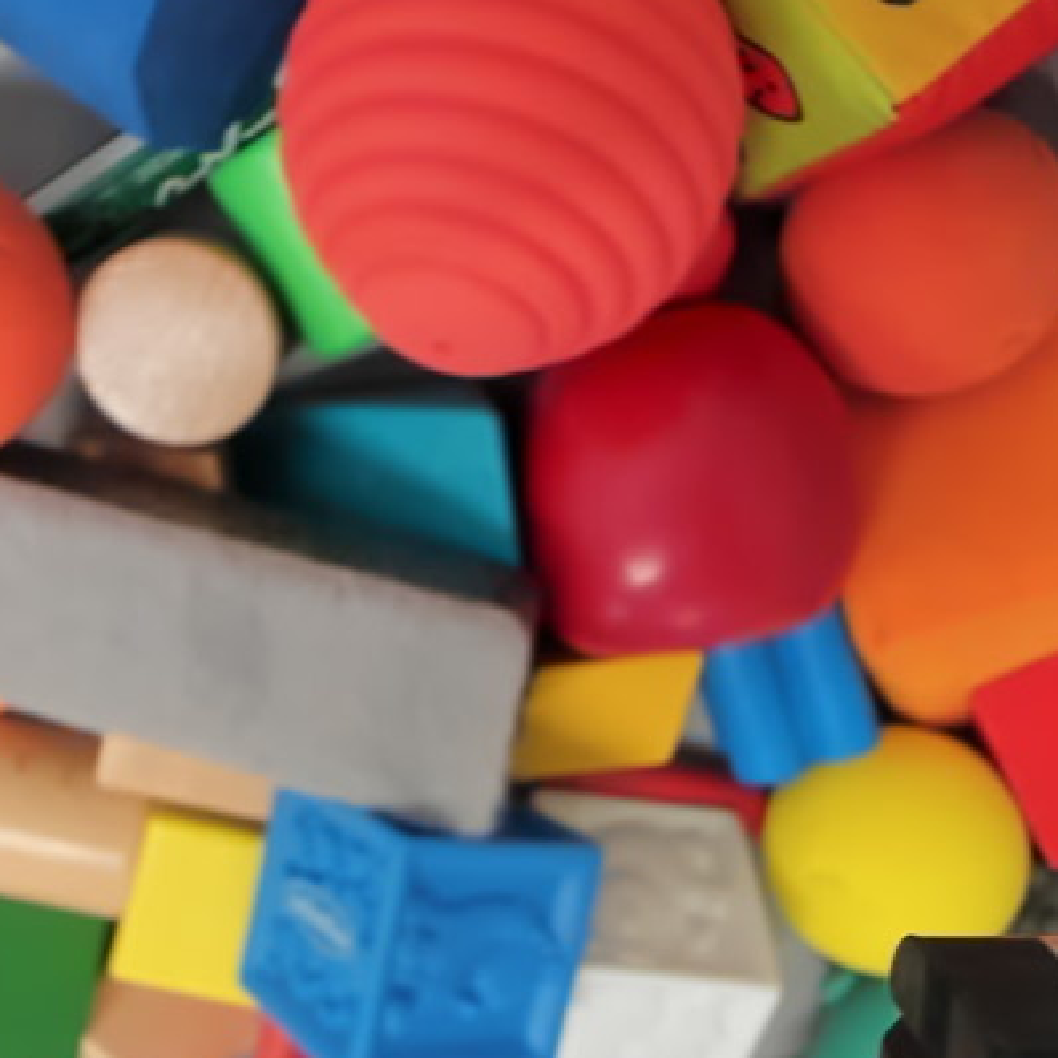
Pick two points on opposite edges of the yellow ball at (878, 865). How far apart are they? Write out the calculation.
Physical span ≈ 6.0 cm
Edges: (788, 914), (1011, 795)
Span in pixels = sqrt((1011 - 788)^2 + (914 - 795)^2) = 253 px
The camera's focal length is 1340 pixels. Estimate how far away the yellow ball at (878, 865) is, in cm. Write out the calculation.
Distance = focal length * physical span / span in pixels = 1340 * 6.0 / 253 = 31.8 cm
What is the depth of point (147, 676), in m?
0.279
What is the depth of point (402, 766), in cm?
27.1
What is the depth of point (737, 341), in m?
0.274
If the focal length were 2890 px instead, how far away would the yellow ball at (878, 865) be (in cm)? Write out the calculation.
Distance = focal length * physical span / span in pixels = 2890 * 6.0 / 253 = 68.5 cm
